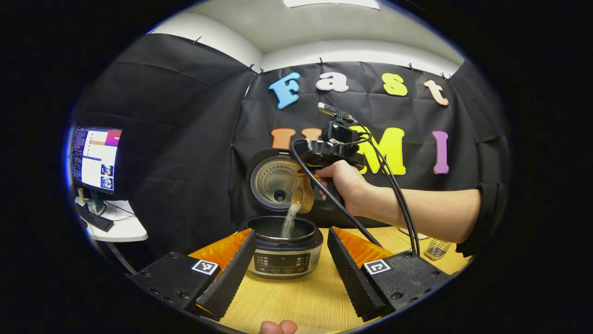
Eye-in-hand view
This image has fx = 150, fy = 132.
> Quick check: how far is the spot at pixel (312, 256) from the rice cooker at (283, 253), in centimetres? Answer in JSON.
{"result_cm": 6.6}
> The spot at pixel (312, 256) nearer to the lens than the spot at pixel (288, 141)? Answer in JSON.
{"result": true}
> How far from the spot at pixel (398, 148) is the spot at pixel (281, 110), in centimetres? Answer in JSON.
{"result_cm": 78.2}
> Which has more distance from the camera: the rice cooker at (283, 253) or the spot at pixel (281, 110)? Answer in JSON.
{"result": "spot at pixel (281, 110)"}
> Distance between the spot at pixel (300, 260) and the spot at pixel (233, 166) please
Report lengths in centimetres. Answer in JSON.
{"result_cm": 78.4}
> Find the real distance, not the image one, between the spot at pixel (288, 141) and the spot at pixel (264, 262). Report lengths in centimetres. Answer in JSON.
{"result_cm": 72.9}
